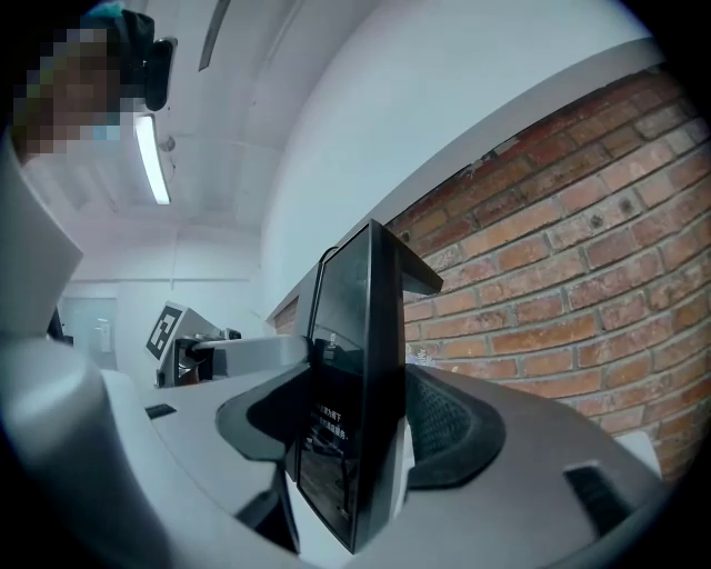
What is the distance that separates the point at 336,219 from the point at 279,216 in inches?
45.43

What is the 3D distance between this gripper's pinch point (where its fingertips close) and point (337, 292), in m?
0.048

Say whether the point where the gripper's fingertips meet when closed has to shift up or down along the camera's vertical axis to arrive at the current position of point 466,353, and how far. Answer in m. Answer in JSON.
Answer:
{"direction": "down", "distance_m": 0.123}

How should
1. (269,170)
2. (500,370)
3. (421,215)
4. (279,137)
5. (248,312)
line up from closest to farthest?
(500,370), (421,215), (279,137), (269,170), (248,312)

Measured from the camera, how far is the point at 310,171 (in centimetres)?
83.5

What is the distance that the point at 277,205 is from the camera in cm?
159.3

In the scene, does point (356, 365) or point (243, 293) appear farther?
point (243, 293)

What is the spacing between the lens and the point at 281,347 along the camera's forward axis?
0.101 meters

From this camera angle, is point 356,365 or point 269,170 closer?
point 356,365

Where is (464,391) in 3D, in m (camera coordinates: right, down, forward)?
(0.044, 0.045, 0.055)

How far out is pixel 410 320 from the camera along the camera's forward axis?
1.653ft

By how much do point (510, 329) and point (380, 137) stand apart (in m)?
0.606

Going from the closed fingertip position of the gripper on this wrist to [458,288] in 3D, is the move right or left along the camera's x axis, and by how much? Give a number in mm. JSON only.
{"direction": "right", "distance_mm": 262}

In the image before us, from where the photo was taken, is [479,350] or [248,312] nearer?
[479,350]

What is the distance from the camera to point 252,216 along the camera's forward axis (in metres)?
2.546

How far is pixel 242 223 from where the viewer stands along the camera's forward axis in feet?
8.729

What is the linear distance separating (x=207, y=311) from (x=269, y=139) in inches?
97.46

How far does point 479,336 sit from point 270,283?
1.920 m

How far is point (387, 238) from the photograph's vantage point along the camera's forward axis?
10.3cm

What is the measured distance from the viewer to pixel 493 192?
0.301 meters

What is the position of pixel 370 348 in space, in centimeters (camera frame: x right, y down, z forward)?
(0.7, 3.2, 7.9)

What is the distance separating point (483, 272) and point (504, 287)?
5.8 centimetres

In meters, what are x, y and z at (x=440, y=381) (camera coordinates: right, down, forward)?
(0.039, 0.045, 0.067)

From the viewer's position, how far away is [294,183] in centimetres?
107.5

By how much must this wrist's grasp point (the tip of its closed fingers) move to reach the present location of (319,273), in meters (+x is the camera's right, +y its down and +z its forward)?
(-0.022, -0.061, 0.021)

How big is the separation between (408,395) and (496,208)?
1.429 ft

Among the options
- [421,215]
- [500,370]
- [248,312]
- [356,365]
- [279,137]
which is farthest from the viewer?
[248,312]
